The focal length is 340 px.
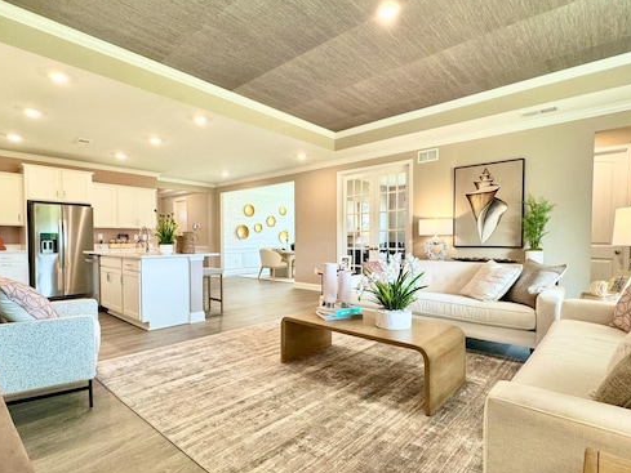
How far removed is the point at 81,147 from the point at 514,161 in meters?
6.51

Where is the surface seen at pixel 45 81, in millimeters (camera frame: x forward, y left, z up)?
(3231, 2520, 1435)

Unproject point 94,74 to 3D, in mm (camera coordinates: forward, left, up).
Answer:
(3080, 1964, 1435)

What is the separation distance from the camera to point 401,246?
5.69 meters

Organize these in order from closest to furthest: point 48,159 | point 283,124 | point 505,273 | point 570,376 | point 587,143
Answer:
1. point 570,376
2. point 505,273
3. point 587,143
4. point 283,124
5. point 48,159

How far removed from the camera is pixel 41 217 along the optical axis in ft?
18.4

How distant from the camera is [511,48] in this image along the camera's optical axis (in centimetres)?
327

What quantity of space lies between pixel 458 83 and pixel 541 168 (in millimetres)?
1532

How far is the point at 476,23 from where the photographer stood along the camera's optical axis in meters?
2.90

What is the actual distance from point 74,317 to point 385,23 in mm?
3170

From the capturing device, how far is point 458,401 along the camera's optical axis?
2.14 metres

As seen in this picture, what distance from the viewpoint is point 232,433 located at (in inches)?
70.6

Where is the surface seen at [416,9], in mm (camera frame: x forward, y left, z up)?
(2725, -787, 1764)

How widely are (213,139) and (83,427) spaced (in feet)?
13.6

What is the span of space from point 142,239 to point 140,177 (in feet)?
10.0

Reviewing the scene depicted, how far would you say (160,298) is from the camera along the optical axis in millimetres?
3936

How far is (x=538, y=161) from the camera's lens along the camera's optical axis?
14.2ft

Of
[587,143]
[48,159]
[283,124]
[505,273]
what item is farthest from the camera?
[48,159]

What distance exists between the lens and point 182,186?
28.4ft

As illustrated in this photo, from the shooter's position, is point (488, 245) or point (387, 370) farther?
point (488, 245)

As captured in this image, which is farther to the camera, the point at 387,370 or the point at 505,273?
the point at 505,273

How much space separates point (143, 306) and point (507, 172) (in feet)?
15.9

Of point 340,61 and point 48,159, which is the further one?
point 48,159
